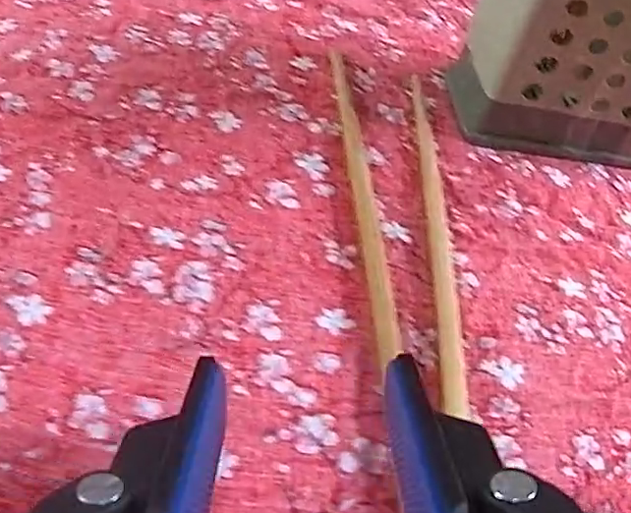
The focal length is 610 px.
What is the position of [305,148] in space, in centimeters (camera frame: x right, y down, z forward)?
(-0.4, -4.2, 23.4)

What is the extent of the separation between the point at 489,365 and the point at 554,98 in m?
0.12

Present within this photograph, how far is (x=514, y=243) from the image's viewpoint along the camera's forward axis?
0.22 m

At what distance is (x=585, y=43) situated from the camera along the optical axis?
21.5 cm

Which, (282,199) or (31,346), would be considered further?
(282,199)

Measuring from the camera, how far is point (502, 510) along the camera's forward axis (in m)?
0.07

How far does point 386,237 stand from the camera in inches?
8.42

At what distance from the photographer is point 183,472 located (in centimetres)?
8.5

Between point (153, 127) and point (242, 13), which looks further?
point (242, 13)

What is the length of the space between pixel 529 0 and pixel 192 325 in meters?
0.17

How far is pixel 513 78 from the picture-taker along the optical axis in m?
0.23

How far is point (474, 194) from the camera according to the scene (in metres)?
0.24

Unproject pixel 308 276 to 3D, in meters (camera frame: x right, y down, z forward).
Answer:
(-0.002, 0.007, 0.197)

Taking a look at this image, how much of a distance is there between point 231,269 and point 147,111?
83 millimetres

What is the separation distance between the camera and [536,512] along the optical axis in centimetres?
7.4

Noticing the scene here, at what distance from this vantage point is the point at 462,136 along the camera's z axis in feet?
0.85

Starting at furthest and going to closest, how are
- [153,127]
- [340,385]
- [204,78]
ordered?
[204,78]
[153,127]
[340,385]

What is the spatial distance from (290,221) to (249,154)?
35mm

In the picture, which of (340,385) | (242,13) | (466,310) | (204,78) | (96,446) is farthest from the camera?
(242,13)

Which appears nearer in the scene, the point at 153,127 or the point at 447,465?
the point at 447,465

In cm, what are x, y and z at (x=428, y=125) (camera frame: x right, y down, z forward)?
(4.8, -5.5, 25.0)

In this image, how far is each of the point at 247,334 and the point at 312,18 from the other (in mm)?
186

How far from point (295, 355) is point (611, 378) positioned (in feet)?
0.37
